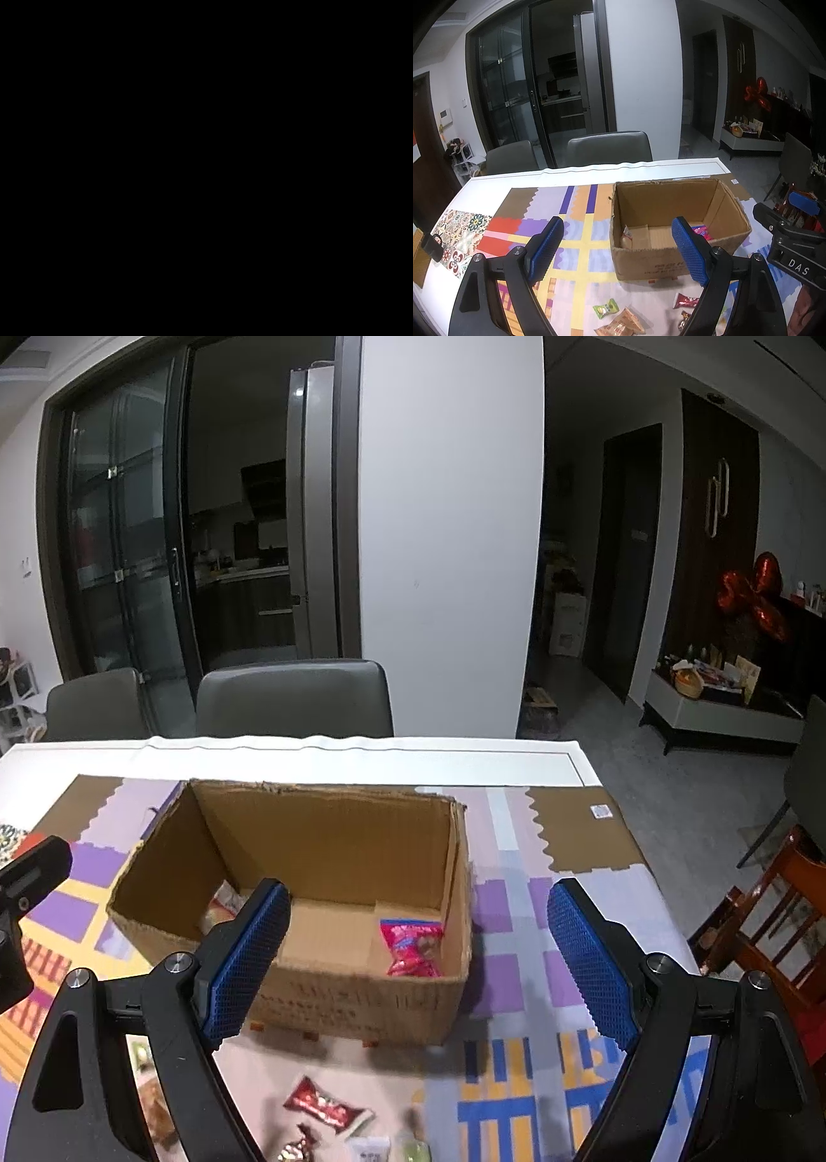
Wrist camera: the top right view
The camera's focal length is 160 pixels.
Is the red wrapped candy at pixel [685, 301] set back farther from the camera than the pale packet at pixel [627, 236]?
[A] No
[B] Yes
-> [A] No
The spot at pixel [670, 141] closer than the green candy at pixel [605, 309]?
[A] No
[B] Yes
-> [A] No
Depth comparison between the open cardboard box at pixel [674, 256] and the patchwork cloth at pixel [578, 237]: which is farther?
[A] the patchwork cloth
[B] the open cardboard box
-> [A] the patchwork cloth
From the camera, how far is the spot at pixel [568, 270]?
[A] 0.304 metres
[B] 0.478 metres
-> [A] 0.304 metres
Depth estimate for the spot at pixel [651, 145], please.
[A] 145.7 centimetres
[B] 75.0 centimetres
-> [A] 145.7 centimetres
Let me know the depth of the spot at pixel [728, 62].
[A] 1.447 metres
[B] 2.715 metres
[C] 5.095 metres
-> [A] 1.447 metres
